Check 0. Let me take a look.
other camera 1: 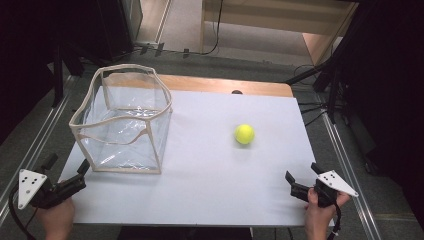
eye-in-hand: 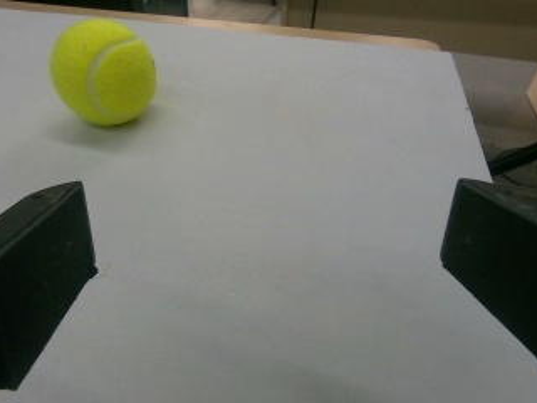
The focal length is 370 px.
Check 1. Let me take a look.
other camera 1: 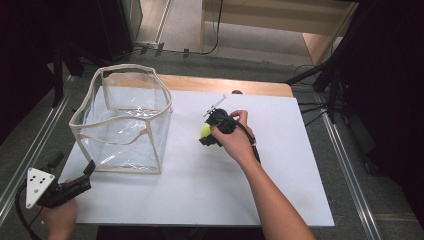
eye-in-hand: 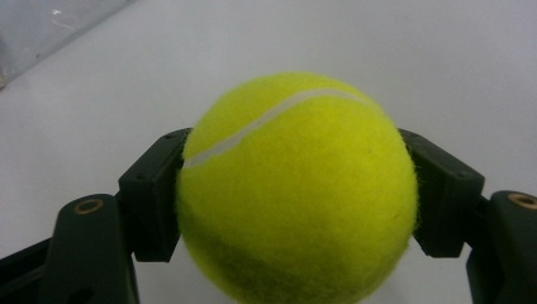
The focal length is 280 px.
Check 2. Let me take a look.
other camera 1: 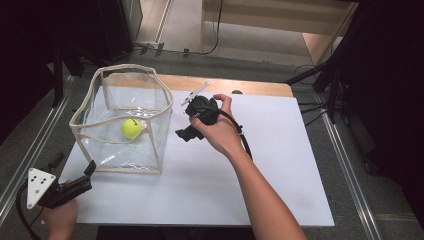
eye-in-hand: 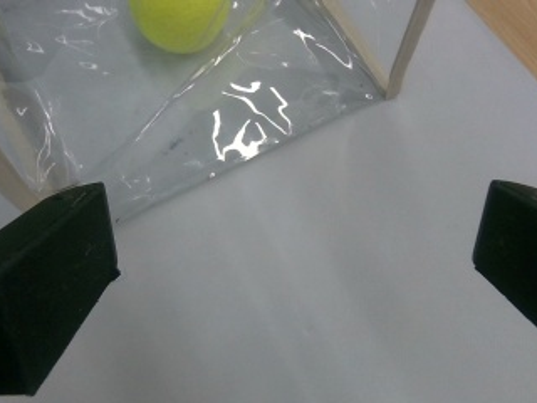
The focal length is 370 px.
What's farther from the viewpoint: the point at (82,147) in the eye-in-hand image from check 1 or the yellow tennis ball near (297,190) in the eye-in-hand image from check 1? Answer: point at (82,147) in the eye-in-hand image from check 1
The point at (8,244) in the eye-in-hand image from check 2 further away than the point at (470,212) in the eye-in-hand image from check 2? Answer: No
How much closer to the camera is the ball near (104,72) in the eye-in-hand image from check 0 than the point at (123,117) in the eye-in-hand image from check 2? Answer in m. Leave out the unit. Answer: 0.04
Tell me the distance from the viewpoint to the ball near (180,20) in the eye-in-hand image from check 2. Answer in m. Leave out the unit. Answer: 0.23
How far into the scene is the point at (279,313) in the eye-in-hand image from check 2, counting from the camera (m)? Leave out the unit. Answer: 0.22
